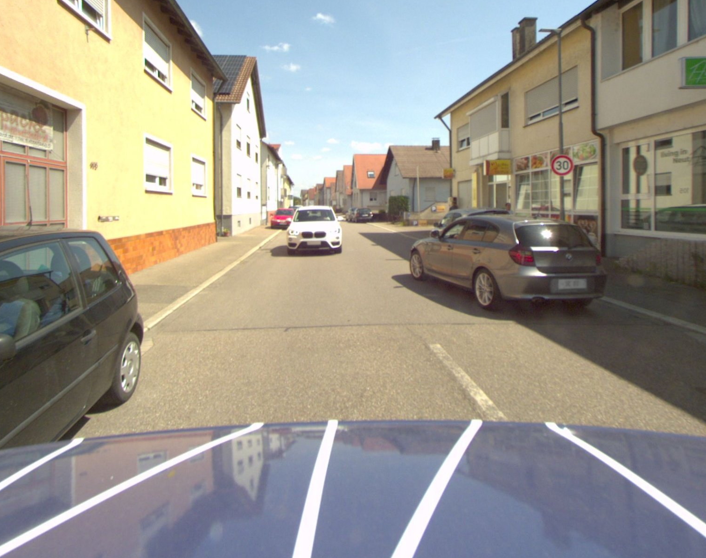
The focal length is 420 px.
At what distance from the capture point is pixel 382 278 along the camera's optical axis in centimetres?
1018

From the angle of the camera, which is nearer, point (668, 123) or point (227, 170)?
point (668, 123)

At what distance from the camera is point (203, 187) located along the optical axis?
15739 millimetres

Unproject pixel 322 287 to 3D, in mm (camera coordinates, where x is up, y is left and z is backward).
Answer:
(-134, 661, -9063)

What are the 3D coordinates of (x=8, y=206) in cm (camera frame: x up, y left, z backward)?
(104, 502, -587)

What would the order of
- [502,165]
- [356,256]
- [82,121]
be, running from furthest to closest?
[502,165], [356,256], [82,121]

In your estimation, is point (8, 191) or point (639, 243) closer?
point (8, 191)

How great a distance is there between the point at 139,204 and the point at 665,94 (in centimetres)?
1195

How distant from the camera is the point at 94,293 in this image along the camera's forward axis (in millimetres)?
3142

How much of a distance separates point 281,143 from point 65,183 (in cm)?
5099

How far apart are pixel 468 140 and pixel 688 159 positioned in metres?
12.6

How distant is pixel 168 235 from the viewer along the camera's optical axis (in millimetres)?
11617

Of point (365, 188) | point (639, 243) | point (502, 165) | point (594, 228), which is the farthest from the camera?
point (365, 188)

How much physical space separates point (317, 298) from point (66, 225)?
464 centimetres

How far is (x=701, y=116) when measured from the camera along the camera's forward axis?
8.49 metres

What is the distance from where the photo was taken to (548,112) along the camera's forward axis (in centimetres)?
1393

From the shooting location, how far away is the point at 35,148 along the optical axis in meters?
6.31

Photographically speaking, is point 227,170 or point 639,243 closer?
point 639,243

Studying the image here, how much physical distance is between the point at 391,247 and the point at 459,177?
7414mm

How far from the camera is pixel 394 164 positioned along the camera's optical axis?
44999 mm

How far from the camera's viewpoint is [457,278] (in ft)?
23.7

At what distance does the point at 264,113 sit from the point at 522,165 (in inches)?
812

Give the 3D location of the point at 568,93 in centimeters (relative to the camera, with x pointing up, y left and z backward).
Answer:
(574, -666, -1270)
